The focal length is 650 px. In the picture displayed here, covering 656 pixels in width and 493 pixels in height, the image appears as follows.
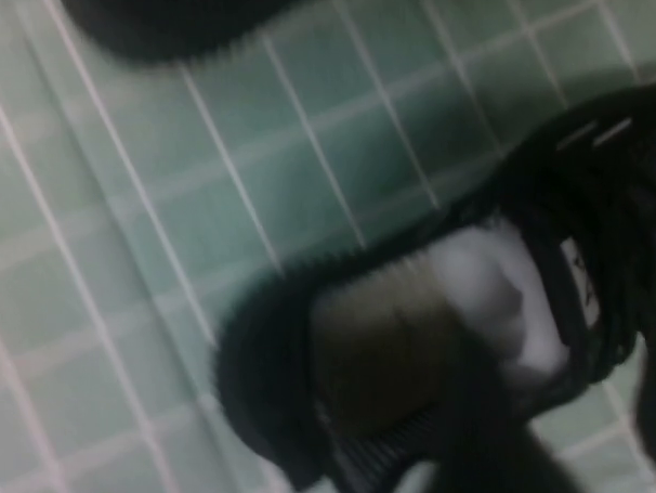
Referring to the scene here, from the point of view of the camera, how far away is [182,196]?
0.264 meters

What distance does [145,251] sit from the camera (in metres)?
0.261

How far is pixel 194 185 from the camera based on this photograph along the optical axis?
0.870ft

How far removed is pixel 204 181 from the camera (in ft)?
0.871

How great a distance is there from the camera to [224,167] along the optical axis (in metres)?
0.268

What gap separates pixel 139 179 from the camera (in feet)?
0.855

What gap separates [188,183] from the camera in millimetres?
265
